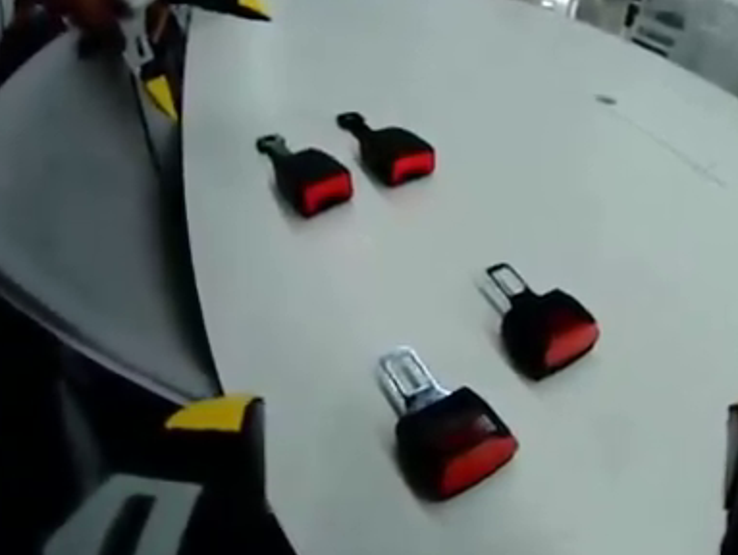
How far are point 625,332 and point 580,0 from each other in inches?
225.96

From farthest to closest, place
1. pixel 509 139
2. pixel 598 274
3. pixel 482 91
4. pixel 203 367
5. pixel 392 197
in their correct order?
pixel 482 91 > pixel 509 139 > pixel 392 197 > pixel 598 274 > pixel 203 367

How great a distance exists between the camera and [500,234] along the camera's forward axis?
31.7 centimetres

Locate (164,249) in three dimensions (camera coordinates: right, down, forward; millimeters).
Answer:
(-193, -19, 345)

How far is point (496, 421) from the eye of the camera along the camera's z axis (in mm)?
189

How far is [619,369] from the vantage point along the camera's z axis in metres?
0.225

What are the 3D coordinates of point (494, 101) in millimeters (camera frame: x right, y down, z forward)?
(164, -242, 500)

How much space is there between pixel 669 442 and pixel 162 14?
0.586 m

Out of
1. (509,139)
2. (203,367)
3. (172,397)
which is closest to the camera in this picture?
(172,397)

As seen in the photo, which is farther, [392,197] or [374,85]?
[374,85]

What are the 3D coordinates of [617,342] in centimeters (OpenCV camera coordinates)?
(16.6, 4.9, 23.9)

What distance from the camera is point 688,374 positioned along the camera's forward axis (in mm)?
212

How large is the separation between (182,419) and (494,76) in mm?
650

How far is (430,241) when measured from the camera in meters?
0.313

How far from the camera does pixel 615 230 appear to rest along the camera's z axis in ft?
1.033

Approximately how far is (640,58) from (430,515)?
112.4 centimetres

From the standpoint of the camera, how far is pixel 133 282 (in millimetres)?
276

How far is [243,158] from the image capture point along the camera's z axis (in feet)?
1.332

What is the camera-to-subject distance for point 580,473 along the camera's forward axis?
185mm

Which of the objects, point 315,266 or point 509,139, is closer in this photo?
point 315,266

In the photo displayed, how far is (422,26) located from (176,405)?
0.903 m

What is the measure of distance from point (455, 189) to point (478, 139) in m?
0.105

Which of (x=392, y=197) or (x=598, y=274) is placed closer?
(x=598, y=274)
